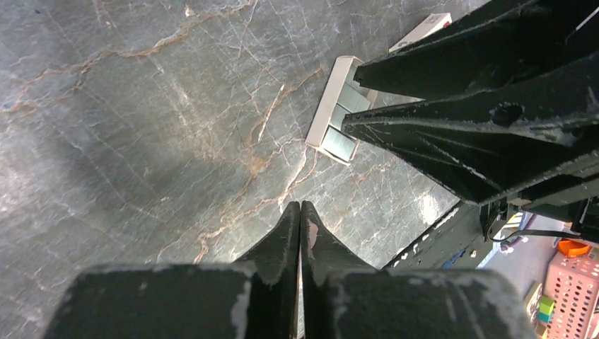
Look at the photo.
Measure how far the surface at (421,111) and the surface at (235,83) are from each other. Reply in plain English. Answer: I get 3.4 in.
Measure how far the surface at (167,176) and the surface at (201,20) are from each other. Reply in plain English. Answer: I get 2.8 in.
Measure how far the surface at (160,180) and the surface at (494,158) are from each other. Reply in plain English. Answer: I get 5.8 in.
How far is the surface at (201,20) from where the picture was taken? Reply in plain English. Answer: Approximately 5.2 in.
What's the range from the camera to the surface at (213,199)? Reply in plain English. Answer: Estimated at 6.0 in.
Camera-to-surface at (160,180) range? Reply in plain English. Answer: About 5.4 in from the camera.
